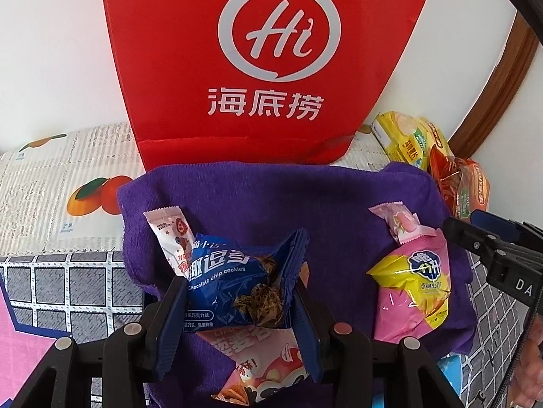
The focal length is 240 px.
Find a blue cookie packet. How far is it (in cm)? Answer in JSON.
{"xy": [237, 286], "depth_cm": 10.5}
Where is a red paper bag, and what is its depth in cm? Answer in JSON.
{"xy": [264, 56], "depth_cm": 13.9}
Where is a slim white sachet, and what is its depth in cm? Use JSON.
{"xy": [171, 238], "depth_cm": 16.5}
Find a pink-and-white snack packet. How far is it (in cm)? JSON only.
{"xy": [260, 365], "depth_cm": 11.1}
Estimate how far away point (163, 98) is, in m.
0.162
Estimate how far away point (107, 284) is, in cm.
17.8
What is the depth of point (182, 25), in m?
0.112
